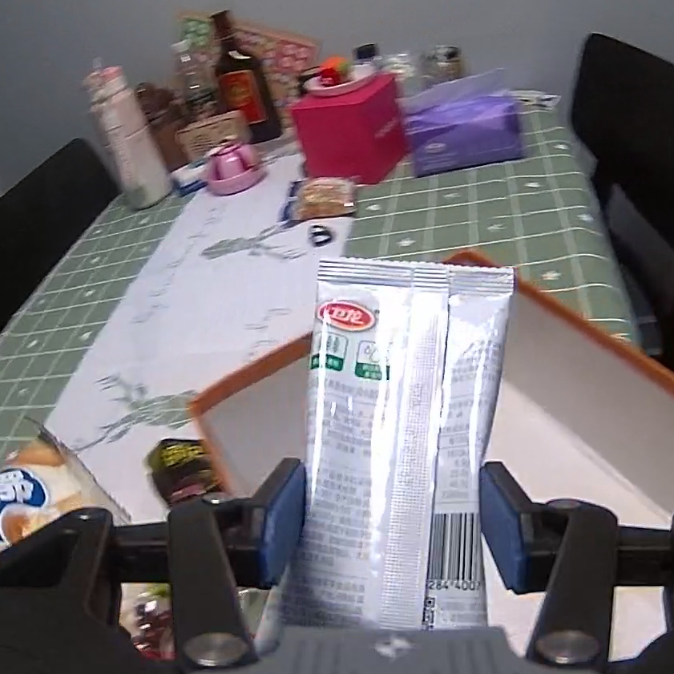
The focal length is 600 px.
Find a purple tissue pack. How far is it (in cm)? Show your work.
Pixel: (464, 130)
Edges: (408, 139), (520, 119)
Apparent span = sqrt((520 - 408)^2 + (139 - 119)^2) = 114 px
Actual span ≈ 14.6 cm
Depth = focal length * actual span / apparent span = 600 * 14.6 / 114 = 76.8 cm
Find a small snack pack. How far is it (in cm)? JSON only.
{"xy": [328, 198], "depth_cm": 72.8}
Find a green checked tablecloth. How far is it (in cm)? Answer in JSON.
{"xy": [484, 218], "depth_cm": 65.8}
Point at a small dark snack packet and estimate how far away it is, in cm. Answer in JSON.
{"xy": [183, 470], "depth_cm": 43.0}
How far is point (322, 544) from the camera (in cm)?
13.2
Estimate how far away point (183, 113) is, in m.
1.018
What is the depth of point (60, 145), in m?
1.127
